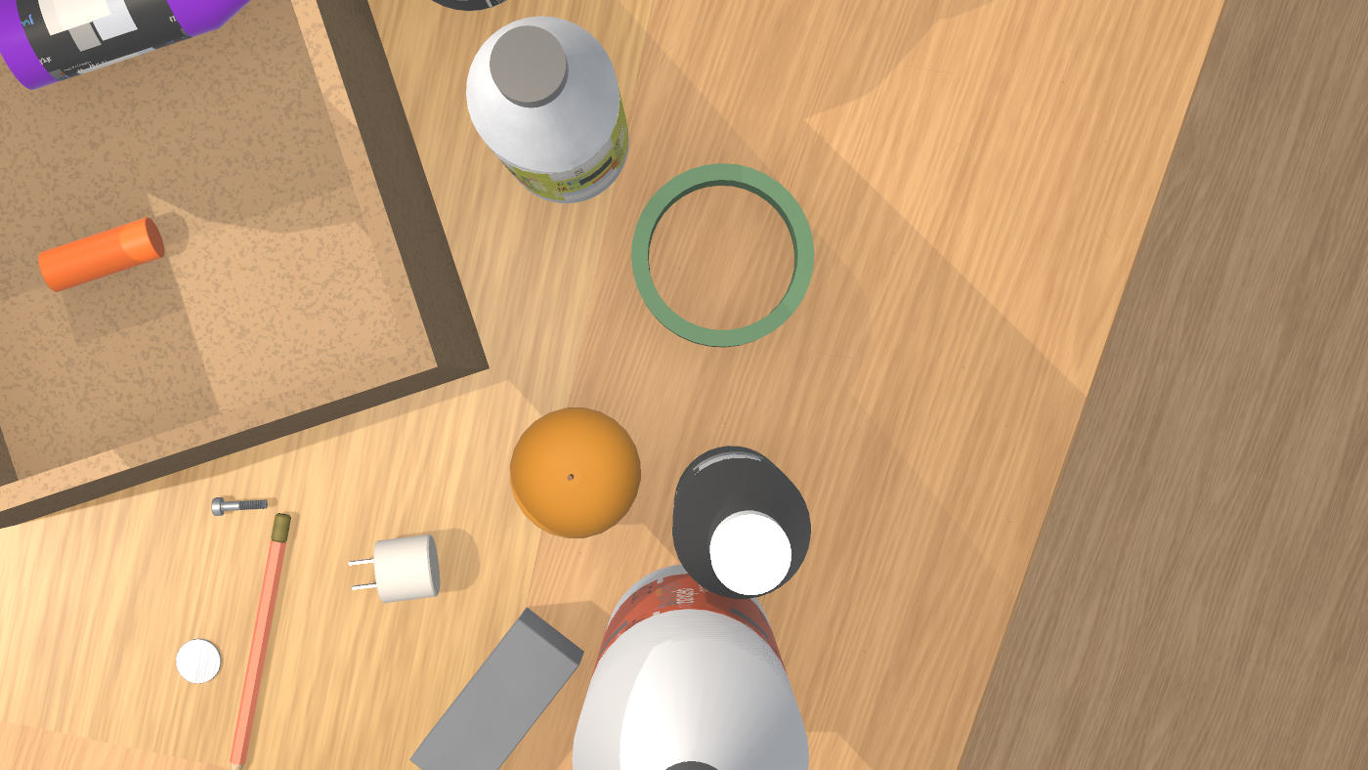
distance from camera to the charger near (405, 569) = 77.6 centimetres.
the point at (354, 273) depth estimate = 80.0 centimetres.
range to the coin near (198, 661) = 80.2 centimetres.
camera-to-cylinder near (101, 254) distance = 77.8 centimetres.
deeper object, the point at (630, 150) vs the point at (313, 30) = The point at (630, 150).
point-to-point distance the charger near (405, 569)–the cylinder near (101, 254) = 22.1 centimetres.
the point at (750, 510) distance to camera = 59.6 centimetres.
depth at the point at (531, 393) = 80.3 centimetres.
